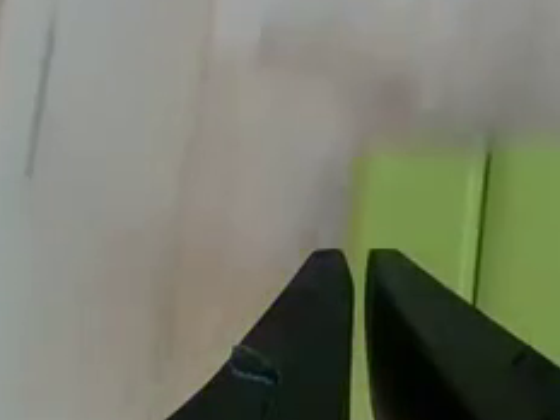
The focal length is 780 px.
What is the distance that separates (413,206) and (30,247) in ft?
0.269

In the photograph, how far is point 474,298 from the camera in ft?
0.474

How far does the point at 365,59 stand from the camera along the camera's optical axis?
15.8cm

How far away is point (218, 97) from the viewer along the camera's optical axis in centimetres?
16.3

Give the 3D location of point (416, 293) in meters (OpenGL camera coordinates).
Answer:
(0.016, -0.009, -0.091)

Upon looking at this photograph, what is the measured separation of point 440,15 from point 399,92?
18mm

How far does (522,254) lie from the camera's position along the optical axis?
5.61 inches

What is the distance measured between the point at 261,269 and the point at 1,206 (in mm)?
58

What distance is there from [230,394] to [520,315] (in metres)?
0.089

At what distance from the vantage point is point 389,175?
14.5 centimetres

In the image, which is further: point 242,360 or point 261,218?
point 261,218

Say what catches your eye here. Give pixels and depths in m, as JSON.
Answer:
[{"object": "yellow-green block", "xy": [496, 249], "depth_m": 0.143}]

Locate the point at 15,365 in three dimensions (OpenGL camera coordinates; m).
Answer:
(-0.056, -0.033, -0.170)

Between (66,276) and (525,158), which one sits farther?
(66,276)

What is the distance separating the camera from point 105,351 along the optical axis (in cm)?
16.7

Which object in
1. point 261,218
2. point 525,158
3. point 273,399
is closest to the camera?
point 273,399

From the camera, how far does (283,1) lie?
160 millimetres

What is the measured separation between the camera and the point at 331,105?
0.160m
